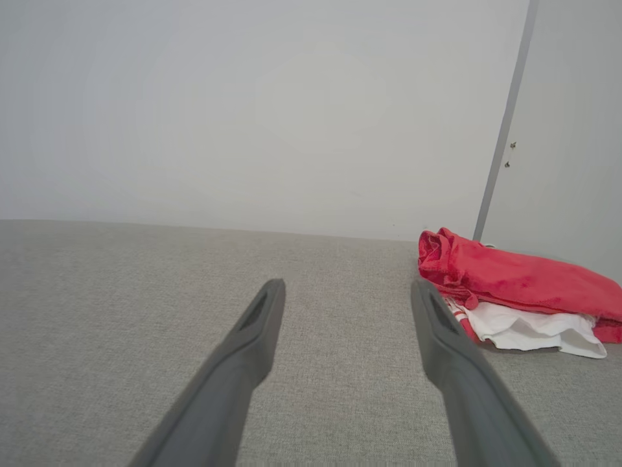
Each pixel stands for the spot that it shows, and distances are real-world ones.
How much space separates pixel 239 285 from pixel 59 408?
0.169m

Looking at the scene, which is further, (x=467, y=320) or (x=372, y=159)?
(x=372, y=159)

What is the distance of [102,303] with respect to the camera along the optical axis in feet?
1.046

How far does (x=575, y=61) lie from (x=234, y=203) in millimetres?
702

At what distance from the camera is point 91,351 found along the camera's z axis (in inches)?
10.42

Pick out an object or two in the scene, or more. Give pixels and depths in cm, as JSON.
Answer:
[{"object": "garment", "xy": [526, 285], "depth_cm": 28.8}]

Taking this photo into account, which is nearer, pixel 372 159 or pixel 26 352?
pixel 26 352

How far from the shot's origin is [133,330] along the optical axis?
28.4 cm

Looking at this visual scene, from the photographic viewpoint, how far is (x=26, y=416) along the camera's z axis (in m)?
0.217

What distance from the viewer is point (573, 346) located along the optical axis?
25.3 centimetres

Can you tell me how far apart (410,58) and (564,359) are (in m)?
0.489

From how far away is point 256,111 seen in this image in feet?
1.985

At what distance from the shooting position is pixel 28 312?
0.311 meters

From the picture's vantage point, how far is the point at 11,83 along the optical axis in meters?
0.637

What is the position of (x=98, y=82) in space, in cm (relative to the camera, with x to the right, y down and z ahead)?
(-37.7, -26.7, 62.0)

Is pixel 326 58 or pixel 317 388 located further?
pixel 326 58

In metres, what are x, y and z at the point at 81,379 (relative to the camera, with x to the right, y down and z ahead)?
(-0.168, 0.108, 0.241)

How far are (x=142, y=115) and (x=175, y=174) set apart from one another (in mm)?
115
